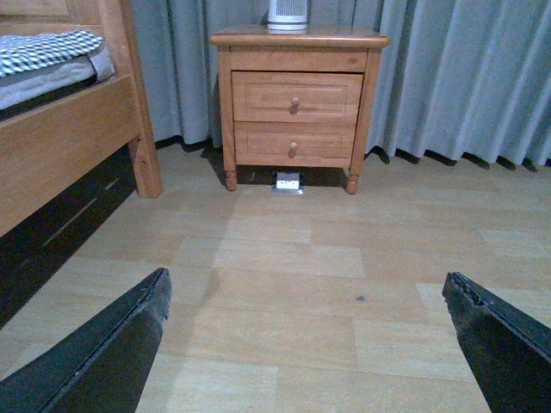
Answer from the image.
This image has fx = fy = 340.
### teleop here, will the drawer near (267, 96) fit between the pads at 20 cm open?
Yes.

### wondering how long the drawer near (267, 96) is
Approx. 37.2 cm.

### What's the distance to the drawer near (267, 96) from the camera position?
Approx. 102.2 cm.

